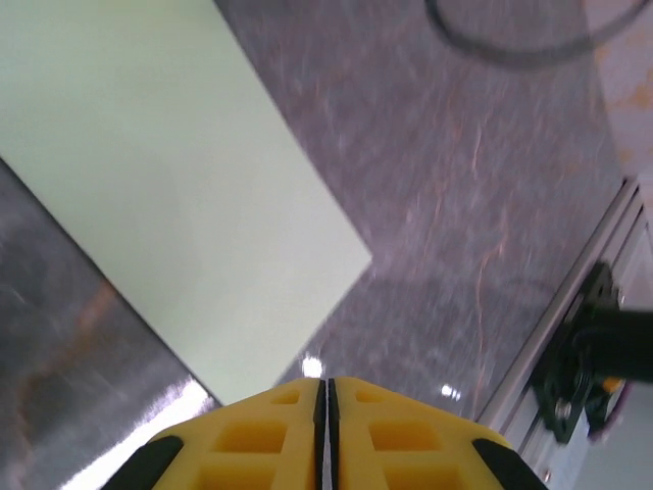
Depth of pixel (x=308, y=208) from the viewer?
17.8 centimeters
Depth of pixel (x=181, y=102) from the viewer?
14.3 centimeters
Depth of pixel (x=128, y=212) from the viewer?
13.0 centimeters
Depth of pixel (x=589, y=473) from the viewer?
36.5 centimeters
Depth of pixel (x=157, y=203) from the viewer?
13.6 centimeters
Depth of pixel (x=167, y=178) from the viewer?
13.9 centimeters
